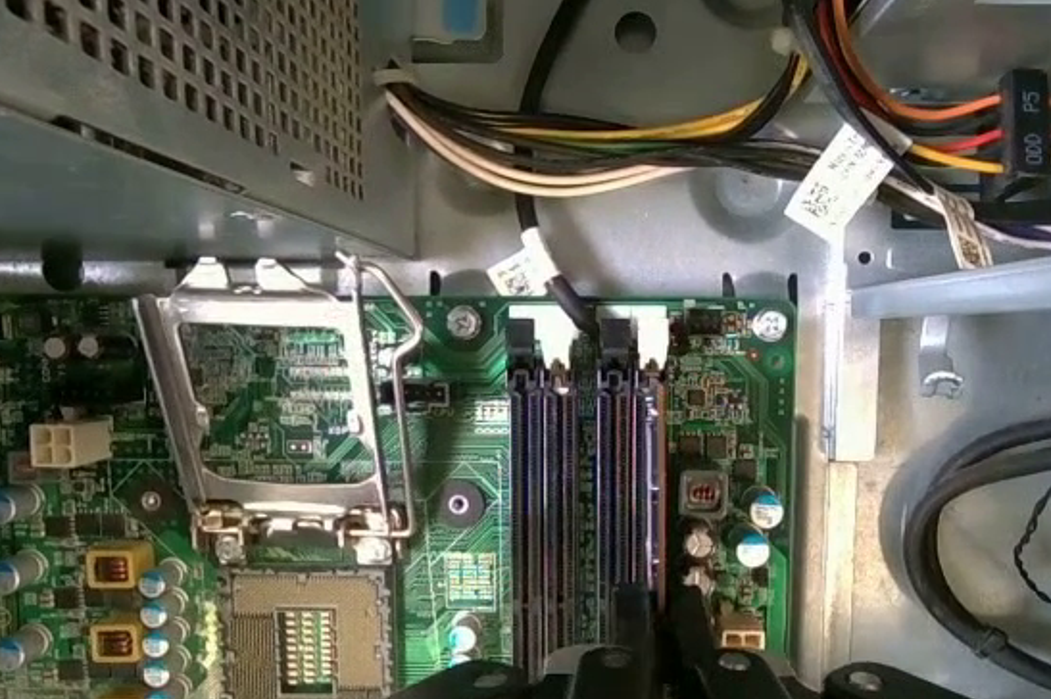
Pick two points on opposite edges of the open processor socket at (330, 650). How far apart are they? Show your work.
Physical size ≈ 4.0 cm
Opposite edges: (227, 652), (391, 649)
Apparent size = √((391 − 227)² + (652 − 649)²) = 164 px
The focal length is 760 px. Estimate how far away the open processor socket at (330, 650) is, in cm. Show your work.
Depth = focal length × physical size / apparent size = 760 × 4.0 / 164 = 18.5 cm
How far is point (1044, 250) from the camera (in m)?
0.179
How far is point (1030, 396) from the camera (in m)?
0.194
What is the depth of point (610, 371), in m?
0.161
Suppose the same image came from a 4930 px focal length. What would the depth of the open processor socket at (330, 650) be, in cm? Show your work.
Depth = focal length × physical size / apparent size = 4930 × 4.0 / 164 = 120.2 cm
